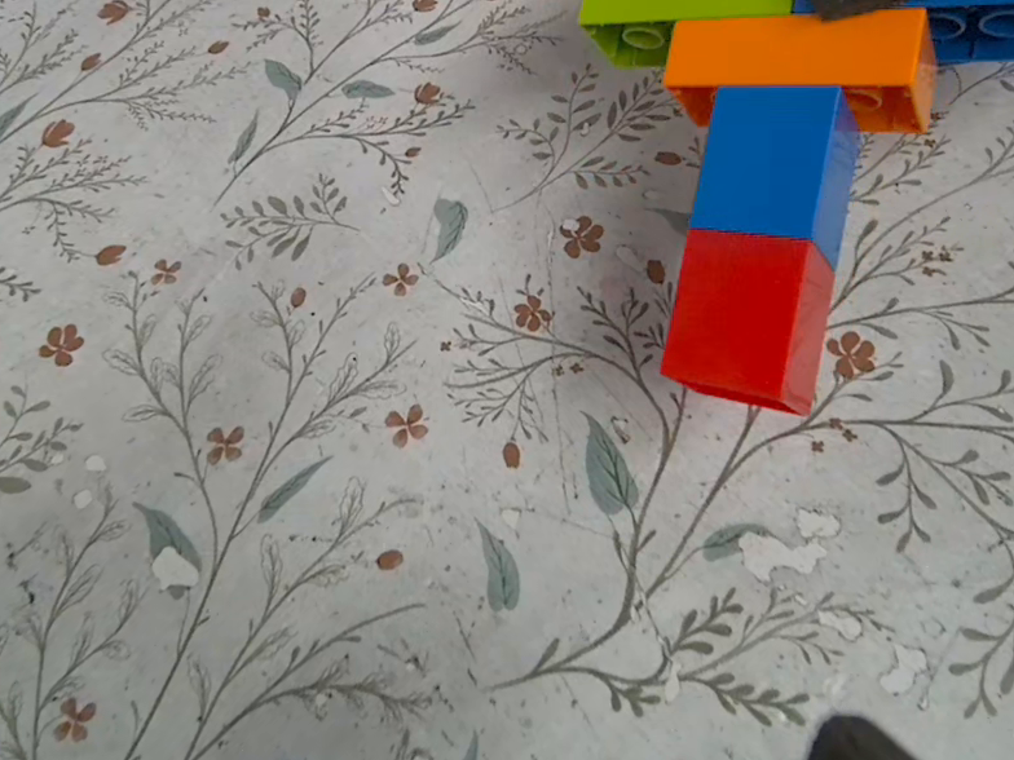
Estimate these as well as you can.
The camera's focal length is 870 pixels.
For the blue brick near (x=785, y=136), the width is 0.038 metres.
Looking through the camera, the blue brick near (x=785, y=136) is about 0.226 metres away.
